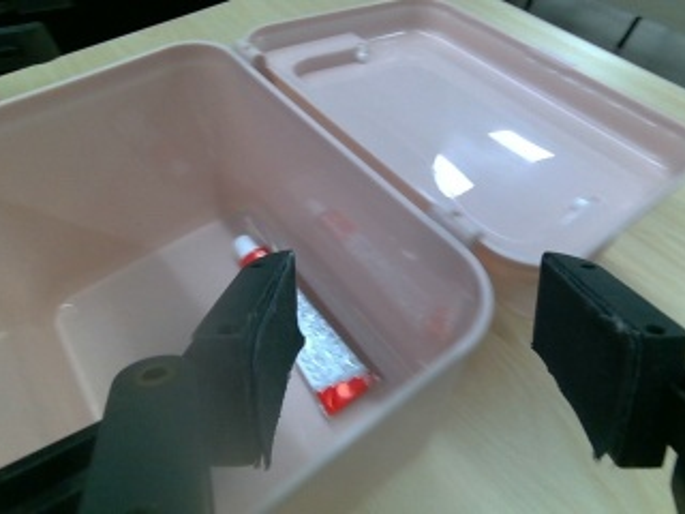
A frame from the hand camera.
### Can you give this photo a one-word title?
Container

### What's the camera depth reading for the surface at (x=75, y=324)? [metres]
The surface at (x=75, y=324) has a depth from the camera of 0.29 meters.

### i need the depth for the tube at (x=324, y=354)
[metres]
Relative to the camera, the tube at (x=324, y=354) sits at a depth of 0.25 meters.

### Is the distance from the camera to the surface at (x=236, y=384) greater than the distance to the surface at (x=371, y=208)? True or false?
false

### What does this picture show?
A silver and red tube with a white cap lies inside an open pale pink plastic box on a light wooden surface, with dark gripper fingers in the foreground.

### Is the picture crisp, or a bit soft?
A bit soft and blurry

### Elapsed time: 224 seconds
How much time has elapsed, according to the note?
224 seconds

